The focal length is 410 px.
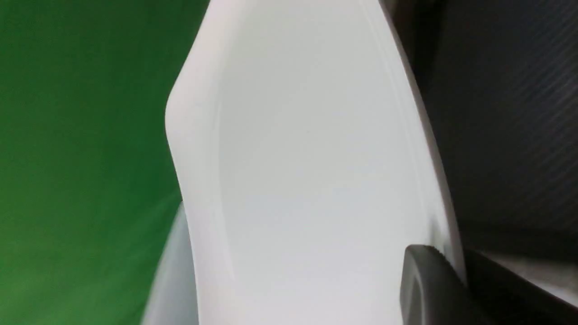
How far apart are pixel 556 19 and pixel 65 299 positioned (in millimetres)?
722

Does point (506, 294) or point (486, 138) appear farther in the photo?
point (486, 138)

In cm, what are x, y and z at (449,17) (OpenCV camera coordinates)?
(21.7, -20.5, 56.2)

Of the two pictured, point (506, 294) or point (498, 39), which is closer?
point (506, 294)

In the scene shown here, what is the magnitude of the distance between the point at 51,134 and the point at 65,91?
0.204 ft

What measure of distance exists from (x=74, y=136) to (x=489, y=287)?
600mm

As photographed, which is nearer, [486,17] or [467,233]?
[467,233]

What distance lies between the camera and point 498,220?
16.90 inches

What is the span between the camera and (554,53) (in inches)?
17.70

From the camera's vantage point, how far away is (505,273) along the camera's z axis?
0.326 ft

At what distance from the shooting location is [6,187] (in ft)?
1.716

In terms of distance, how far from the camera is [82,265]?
58.9cm

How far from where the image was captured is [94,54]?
585 millimetres

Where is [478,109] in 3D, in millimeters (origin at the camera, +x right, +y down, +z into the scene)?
(223, -68, 485)

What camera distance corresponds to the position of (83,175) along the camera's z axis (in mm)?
586

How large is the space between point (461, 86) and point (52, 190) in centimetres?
55.5

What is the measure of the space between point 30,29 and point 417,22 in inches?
20.75

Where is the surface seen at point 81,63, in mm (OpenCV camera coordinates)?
(-294, -146, 576)

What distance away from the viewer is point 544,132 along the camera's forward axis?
1.402ft

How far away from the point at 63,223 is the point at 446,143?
52.1 cm

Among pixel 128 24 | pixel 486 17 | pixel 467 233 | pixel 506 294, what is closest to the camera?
pixel 506 294

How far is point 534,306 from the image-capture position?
0.085 m

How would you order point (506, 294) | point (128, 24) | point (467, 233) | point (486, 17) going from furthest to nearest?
point (128, 24)
point (486, 17)
point (467, 233)
point (506, 294)
